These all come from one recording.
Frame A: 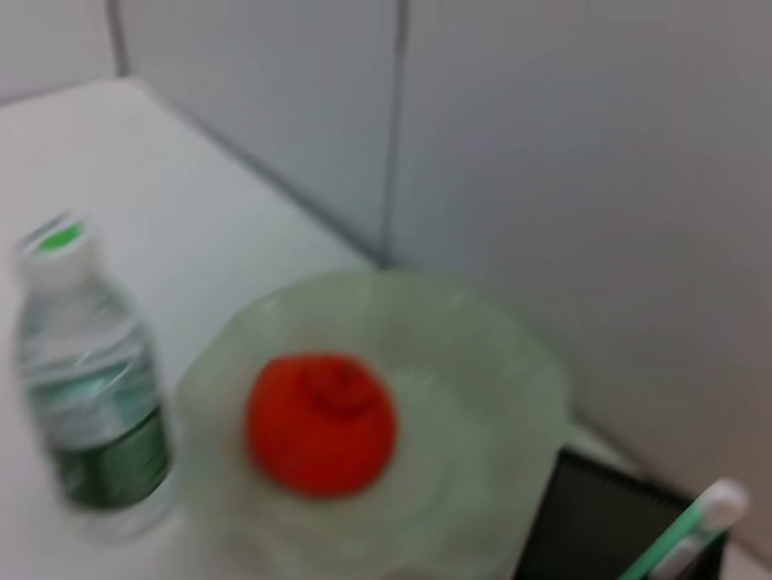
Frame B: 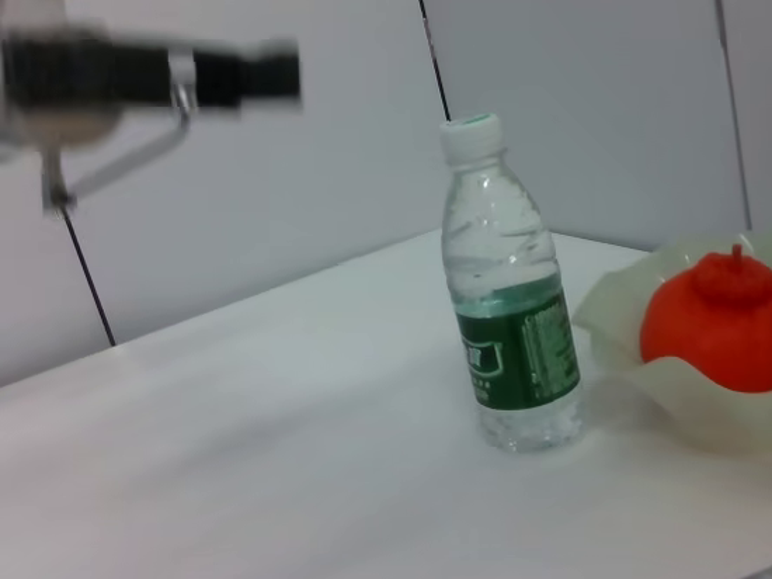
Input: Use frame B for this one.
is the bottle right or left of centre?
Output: Right.
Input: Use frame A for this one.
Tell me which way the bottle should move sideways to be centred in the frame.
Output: Right.
